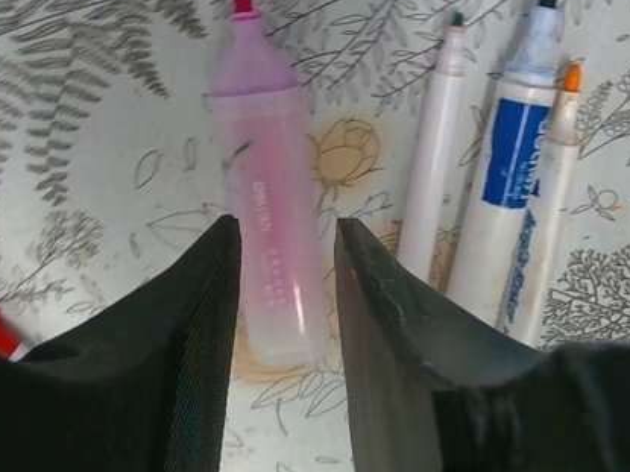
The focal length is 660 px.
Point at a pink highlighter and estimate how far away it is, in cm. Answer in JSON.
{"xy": [260, 114], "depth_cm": 16.5}
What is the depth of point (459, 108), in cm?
17.6
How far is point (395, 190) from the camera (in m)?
0.185
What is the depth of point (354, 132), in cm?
18.1
